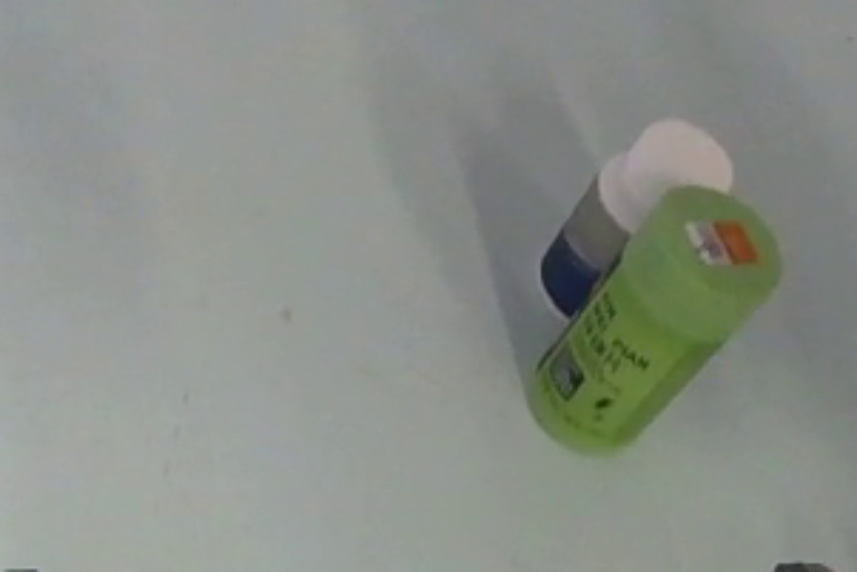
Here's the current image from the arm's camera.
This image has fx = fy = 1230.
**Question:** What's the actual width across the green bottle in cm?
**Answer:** 4.5cm.

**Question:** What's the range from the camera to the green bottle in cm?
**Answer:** 40.4cm.

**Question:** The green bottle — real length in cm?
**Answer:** 11.3cm.

